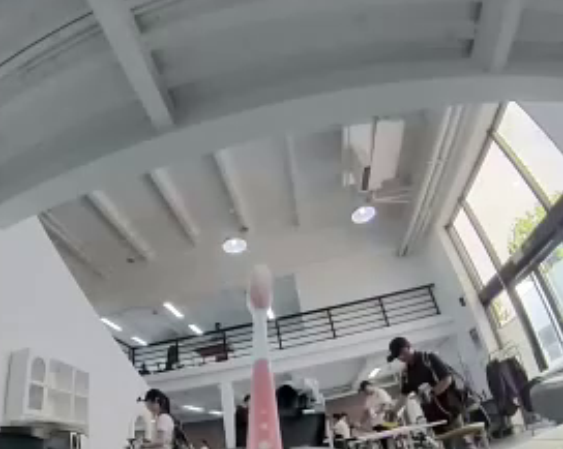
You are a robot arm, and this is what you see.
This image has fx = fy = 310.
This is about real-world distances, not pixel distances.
How far is it from the spot at pixel (506, 307) over to the spot at pixel (199, 402)? Round it. Spell it out.
Answer: six hundred ninety-five centimetres
I'm trying to figure out if the spot at pixel (373, 402) or the spot at pixel (257, 25) is closer to the camera. Which?
Answer: the spot at pixel (257, 25)
What's the camera's distance to the spot at pixel (199, 402)? Round it. Spell it out.
Answer: six hundred forty-seven centimetres
Camera-to-spot at pixel (305, 274) range? Round it. Spell it out.
Answer: seven hundred sixty-four centimetres
The spot at pixel (257, 25) to the spot at pixel (282, 257), how far? Round it. Spell it out.
Answer: six hundred sixty centimetres
